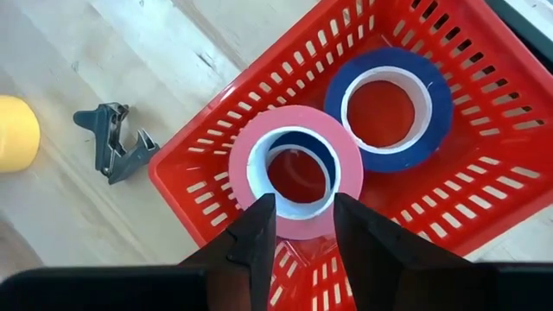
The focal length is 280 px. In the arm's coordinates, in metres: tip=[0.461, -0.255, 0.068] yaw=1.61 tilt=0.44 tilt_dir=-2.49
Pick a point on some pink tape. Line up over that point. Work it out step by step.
Pink tape: at (347, 183)
Spot straight below the gripper: (315, 195)
Offset right in the picture ≈ 0.015 m
Offset up in the picture ≈ 0.007 m
Picture right, in the arm's axes = (cos(yaw), sin(yaw)) = (cos(1.61), sin(1.61)) = (-0.039, 0.999)
Picture up, in the arm's axes = (-sin(yaw), cos(yaw)) = (-0.999, -0.039)
Move = offset right × picture right + offset up × picture up = 0.015 × (-0.039, 0.999) + 0.007 × (-0.999, -0.039) = (-0.008, 0.015) m
Target = tip + move = (0.461, -0.255) + (-0.008, 0.015) = (0.453, -0.240) m
Distance to move = √((-0.008)² + 0.015²) = 0.017 m
Lined up before the move (within 0.02 m)? 0.017 < 0.02, so yes
